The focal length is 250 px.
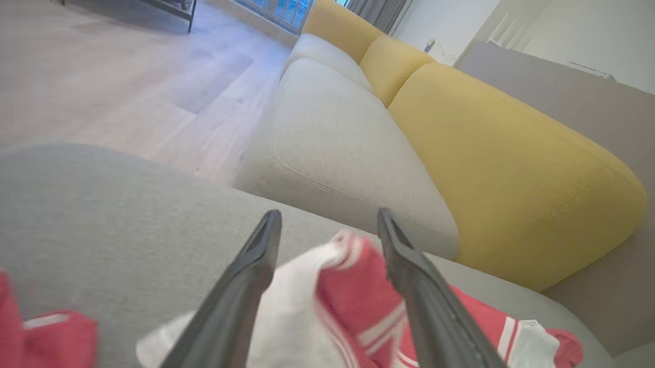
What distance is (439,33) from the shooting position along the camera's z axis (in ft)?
6.188

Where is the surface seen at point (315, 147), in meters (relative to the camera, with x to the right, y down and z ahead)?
(-0.026, -0.104, 0.550)

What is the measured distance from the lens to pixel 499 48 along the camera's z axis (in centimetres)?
126.2

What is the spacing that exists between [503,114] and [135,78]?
1418 millimetres

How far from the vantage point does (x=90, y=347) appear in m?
0.131

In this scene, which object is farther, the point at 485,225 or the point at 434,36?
the point at 434,36

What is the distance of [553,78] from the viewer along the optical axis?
3.054 ft

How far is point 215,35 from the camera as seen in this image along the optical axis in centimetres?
201.8

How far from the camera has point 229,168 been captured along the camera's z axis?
91.0cm

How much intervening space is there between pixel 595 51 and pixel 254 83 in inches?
71.62

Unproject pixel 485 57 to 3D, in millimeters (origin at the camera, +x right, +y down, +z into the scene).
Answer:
(862, -754, 1332)

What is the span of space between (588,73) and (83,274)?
1353 millimetres

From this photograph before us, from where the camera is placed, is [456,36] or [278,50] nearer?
[456,36]

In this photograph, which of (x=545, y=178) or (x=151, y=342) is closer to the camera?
(x=151, y=342)

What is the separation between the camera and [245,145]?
1065 mm

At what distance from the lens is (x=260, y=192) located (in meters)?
0.491

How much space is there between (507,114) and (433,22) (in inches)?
72.22
